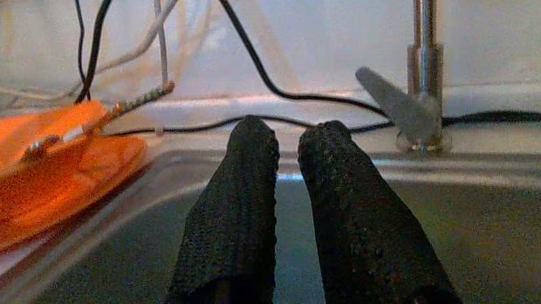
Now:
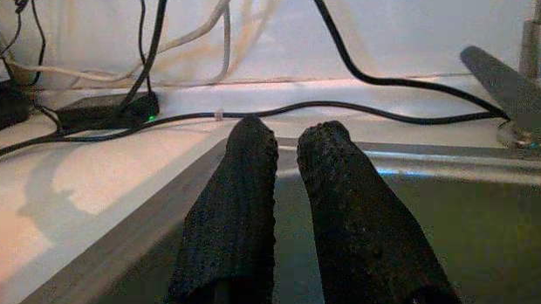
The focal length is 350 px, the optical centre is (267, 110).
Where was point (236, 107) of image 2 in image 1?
[176, 123]
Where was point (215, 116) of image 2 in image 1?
[155, 132]
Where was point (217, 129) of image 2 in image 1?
[160, 144]
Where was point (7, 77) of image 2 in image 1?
out of view
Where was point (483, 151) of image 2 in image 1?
[384, 155]
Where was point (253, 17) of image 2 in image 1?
[188, 39]
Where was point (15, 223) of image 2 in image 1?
out of view
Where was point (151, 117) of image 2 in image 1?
hidden
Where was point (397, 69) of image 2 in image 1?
[318, 84]
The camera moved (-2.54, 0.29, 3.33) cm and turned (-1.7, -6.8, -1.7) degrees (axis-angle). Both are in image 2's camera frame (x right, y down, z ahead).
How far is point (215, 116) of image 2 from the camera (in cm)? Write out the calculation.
In image 1: (155, 132)
Lens distortion: small
With the camera's turn undone = (155, 132) rotated by (1.7, 6.8, 1.7) degrees = (199, 118)
Disparity in x = 199 - 215 = -16 px
Pixels from centre = 199 - 267 = -68 px
Depth = (focal length · move right - pixels from centre · move ahead) / disparity = (350 · (-2.54) - (-68) · 3.33) / (-16) = (-889 - (-226.44)) / (-16) = -662.56 / (-16) = 41.4 cm
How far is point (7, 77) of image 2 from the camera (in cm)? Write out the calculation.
In image 1: out of view, so can't triangulate
Depth by eye ≈ 55.1 cm
